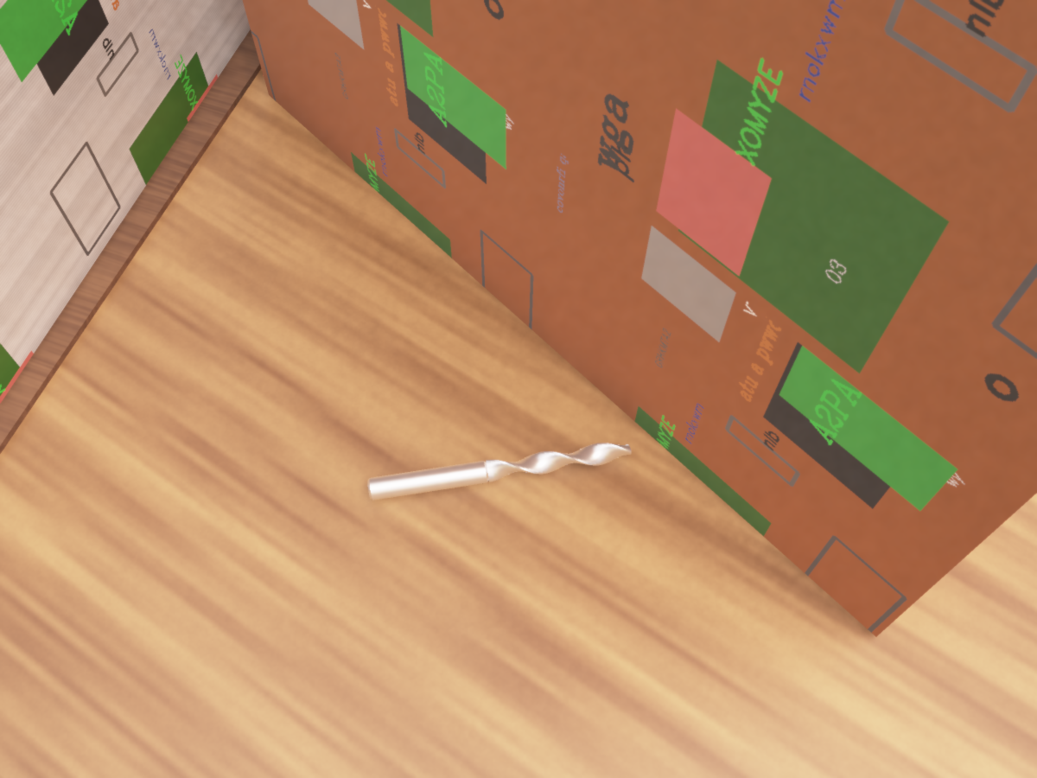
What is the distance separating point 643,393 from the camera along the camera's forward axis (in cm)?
22.5

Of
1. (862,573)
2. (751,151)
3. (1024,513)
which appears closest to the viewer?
(751,151)

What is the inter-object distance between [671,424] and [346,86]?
0.108 metres

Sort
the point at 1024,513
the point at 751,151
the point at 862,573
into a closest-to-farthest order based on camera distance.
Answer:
the point at 751,151 < the point at 862,573 < the point at 1024,513

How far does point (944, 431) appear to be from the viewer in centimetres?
15.6

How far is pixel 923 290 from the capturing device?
0.140m

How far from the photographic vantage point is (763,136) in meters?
0.145

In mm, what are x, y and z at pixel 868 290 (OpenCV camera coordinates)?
(50, -14, 149)

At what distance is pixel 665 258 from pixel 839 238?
0.139 ft

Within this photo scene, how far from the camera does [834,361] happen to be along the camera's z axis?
16.6 centimetres

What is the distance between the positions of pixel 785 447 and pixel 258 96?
0.584ft

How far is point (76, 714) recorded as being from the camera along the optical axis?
0.206 m

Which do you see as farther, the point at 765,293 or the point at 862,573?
the point at 862,573

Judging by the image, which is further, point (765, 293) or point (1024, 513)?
point (1024, 513)

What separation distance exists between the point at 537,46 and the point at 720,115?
0.039m

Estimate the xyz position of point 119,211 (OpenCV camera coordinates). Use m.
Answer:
(-0.100, -0.044, 0.260)

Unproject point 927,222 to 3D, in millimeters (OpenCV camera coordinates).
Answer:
(52, -21, 132)

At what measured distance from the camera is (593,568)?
222mm

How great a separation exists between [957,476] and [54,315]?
20.0cm

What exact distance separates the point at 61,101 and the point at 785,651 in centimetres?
19.4

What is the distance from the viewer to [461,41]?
0.626 ft

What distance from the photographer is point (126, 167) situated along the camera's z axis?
257 mm

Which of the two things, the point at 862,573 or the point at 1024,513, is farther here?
the point at 1024,513
